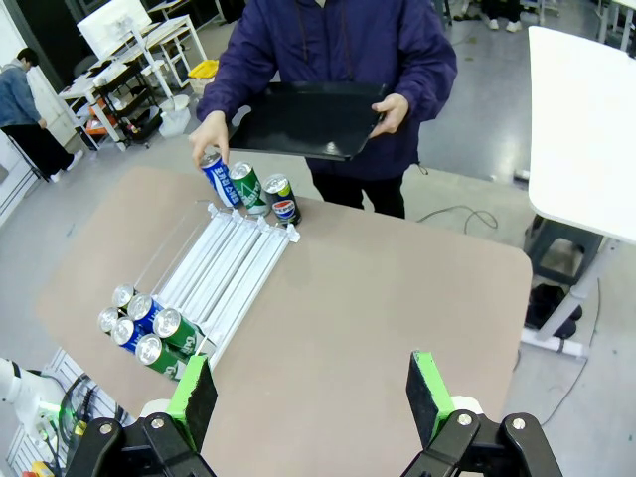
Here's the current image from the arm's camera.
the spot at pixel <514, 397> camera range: 123 centimeters
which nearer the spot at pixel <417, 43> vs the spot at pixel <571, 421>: the spot at pixel <417, 43>
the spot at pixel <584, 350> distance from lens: 121 centimeters
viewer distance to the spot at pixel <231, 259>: 75 centimeters
